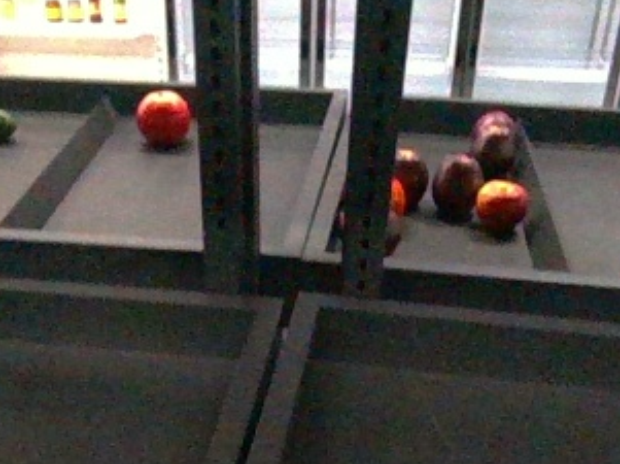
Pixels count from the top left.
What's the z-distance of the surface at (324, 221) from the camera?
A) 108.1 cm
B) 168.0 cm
A
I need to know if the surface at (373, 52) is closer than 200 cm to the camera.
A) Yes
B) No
A
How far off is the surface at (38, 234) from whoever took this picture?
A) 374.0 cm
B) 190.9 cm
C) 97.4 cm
C
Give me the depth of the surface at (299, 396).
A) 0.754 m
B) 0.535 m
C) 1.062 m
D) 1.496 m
A
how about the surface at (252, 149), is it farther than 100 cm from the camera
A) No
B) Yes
A
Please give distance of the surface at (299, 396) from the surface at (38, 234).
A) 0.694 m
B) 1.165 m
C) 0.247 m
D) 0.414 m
D
